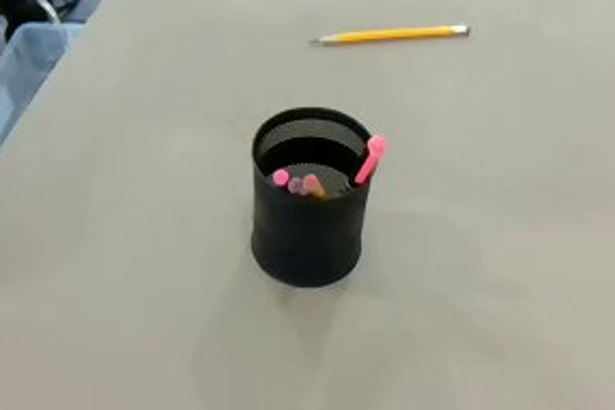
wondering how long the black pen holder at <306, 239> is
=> 0.12 m
